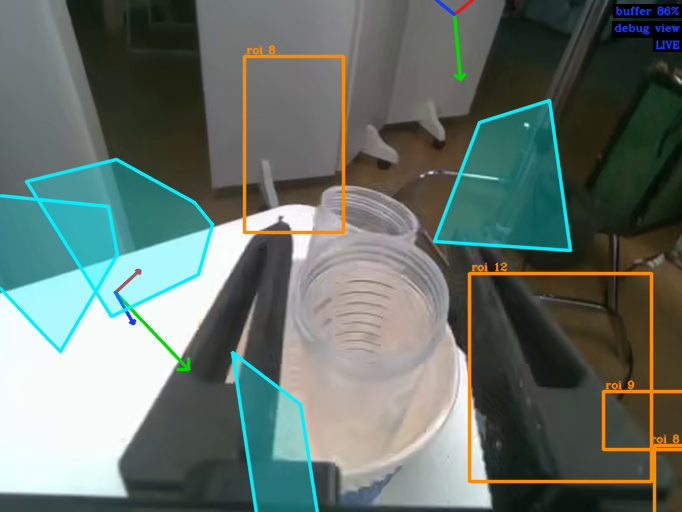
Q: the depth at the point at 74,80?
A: It's 68.8cm away.
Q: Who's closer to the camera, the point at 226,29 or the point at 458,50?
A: Should be the point at 226,29.
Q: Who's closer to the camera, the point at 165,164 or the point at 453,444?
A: Going with the point at 453,444.
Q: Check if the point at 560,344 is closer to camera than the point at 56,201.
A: yes
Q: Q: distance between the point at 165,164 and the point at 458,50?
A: Around 111.3cm.
